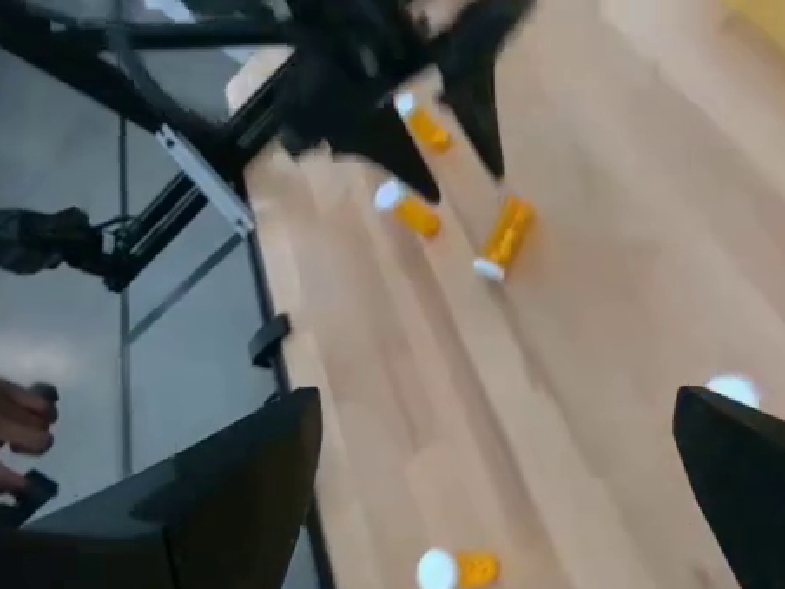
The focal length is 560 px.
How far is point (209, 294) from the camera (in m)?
2.19
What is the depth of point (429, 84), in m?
0.56
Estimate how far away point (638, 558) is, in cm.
32.5
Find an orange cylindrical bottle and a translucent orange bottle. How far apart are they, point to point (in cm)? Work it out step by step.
Orange cylindrical bottle: pixel (518, 214), depth ≈ 43.7 cm
Translucent orange bottle: pixel (433, 136), depth ≈ 51.6 cm
Offset in the image plane ≈ 10.9 cm
Depth offset = 51.6 − 43.7 = 7.9 cm
Distance = √(offset in the image plane² + depth offset²) = √(10.9² + 7.9²) = 13.5 cm
